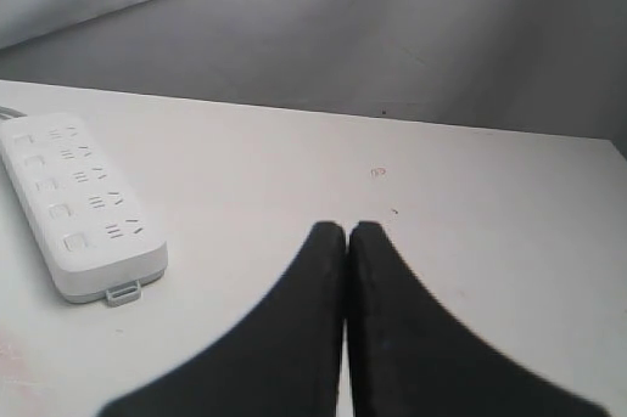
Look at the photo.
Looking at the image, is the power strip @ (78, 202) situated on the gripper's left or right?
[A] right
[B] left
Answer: B
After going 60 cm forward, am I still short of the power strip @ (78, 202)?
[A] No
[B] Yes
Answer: A
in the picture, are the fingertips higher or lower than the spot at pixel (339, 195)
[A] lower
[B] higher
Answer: A
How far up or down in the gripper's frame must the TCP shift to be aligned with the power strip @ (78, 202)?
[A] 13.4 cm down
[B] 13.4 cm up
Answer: A
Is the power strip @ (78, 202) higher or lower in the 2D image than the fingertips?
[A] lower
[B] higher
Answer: B
